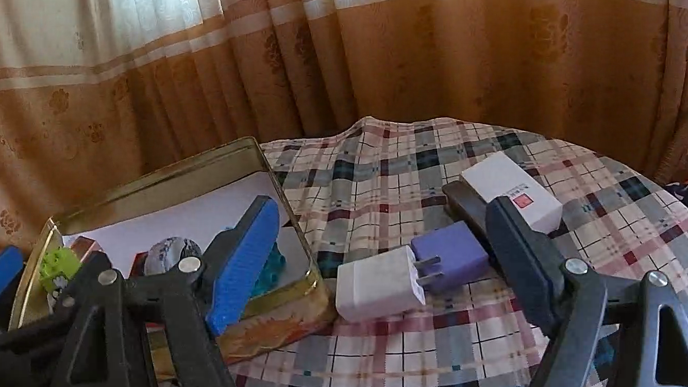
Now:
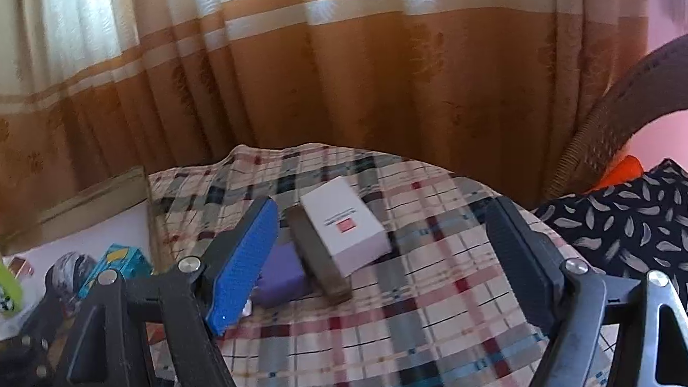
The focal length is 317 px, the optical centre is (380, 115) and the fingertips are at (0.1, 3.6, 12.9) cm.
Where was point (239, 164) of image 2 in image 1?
[368, 137]
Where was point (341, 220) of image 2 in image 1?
[516, 195]
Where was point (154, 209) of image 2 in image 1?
[276, 183]
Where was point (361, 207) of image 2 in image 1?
[532, 183]
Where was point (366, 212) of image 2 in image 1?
[540, 187]
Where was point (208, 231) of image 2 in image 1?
[342, 210]
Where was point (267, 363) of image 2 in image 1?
[447, 355]
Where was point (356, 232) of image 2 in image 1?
[535, 208]
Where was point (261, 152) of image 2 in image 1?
[389, 125]
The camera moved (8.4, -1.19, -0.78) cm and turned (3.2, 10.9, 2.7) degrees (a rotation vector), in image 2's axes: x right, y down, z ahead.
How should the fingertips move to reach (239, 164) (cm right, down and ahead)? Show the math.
Match in image 1: (368, 137)
Lens distortion: too large to triangulate
Depth ≈ 32.5 cm
Right of the camera ≈ -15.6 cm
Down from the camera ≈ 5.4 cm
Offset = (right, down, depth) − fingertips = (-15.6, 5.4, 32.5) − (0.1, 3.6, 12.9) = (-15.7, 1.8, 19.6) cm
If I closed now, would that point be between the fingertips? no
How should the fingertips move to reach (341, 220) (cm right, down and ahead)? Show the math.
Match in image 1: (516, 195)
Lens distortion: too large to triangulate
Depth ≈ 21.6 cm
Right of the camera ≈ -2.8 cm
Down from the camera ≈ 7.4 cm
Offset = (right, down, depth) − fingertips = (-2.8, 7.4, 21.6) − (0.1, 3.6, 12.9) = (-2.9, 3.8, 8.7) cm
If I closed now, would that point be between the fingertips? no
